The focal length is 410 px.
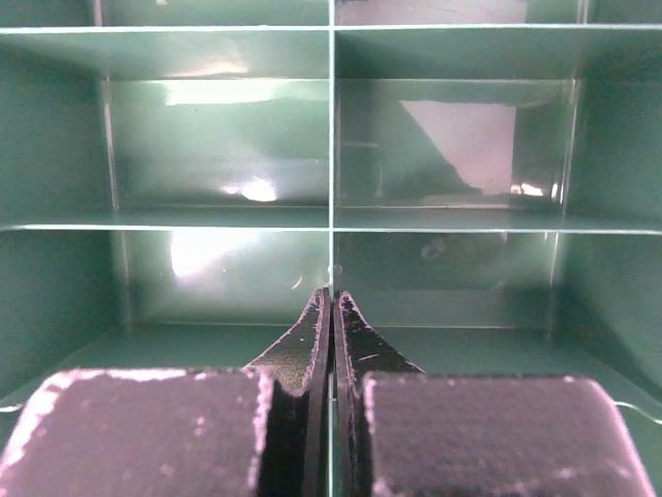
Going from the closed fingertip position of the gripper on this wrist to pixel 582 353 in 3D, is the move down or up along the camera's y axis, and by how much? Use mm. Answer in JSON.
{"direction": "down", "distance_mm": 29}

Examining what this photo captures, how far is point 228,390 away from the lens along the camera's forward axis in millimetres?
33

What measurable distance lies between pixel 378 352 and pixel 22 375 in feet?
0.496

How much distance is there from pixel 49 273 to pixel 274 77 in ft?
0.419

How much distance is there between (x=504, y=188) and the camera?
0.193m

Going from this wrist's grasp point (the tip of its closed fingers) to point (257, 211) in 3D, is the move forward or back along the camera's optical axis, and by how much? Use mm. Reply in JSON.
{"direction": "forward", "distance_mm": 33}

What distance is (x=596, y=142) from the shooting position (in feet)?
0.569

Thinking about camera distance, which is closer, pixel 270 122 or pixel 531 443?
pixel 531 443

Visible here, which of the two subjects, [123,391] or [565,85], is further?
[565,85]

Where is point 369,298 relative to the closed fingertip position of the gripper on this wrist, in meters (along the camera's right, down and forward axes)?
(0.019, 0.007, 0.058)

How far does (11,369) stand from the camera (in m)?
0.152

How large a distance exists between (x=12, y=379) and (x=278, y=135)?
0.146 m

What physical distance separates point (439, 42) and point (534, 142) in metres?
0.081

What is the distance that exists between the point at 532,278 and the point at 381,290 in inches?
2.99

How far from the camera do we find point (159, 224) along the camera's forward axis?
152 millimetres

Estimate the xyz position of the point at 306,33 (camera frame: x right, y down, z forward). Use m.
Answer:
(-0.009, -0.068, 0.125)

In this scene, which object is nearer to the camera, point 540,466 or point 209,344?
point 540,466

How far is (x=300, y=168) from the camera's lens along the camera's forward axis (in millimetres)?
194

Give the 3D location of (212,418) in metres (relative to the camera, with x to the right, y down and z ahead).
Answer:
(-0.010, 0.013, 0.032)

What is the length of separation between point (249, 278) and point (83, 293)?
0.077 m

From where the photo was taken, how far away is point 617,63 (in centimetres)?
15.3

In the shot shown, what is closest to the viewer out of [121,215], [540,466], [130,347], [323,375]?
[540,466]

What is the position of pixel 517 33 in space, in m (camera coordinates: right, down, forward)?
(0.057, -0.068, 0.126)

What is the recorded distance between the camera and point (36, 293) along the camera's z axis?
16.1cm

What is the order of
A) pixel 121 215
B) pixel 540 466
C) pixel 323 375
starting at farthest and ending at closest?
pixel 121 215, pixel 323 375, pixel 540 466

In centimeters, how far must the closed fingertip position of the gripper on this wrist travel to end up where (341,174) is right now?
6.7

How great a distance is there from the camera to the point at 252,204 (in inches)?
7.83
